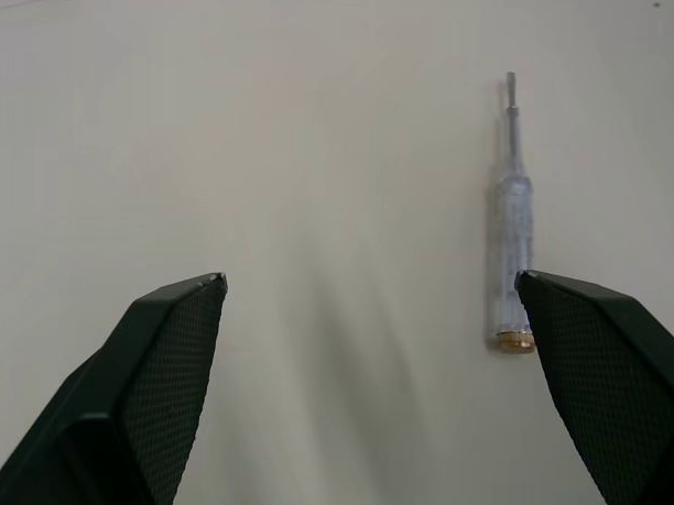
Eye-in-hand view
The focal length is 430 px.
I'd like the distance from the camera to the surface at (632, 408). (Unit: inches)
2.5 in
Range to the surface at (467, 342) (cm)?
15.8 cm
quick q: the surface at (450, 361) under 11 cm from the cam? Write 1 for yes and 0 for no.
0
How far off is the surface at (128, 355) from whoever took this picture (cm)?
6.2 cm
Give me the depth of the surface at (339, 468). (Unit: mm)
147 mm
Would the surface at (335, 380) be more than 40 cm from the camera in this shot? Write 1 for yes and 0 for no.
0
